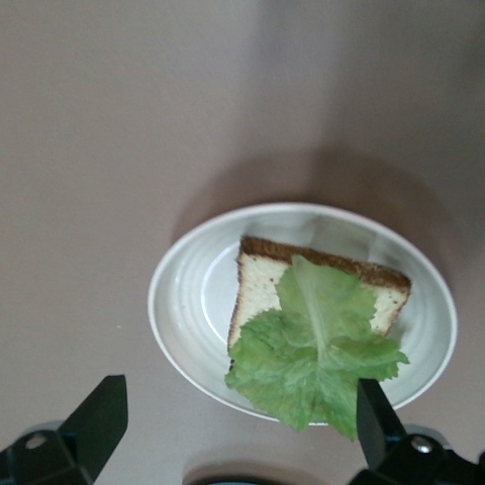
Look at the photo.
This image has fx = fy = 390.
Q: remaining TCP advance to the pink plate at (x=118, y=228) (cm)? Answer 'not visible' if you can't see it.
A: not visible
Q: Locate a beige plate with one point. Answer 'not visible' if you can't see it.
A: (x=187, y=304)
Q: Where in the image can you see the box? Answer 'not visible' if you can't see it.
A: not visible
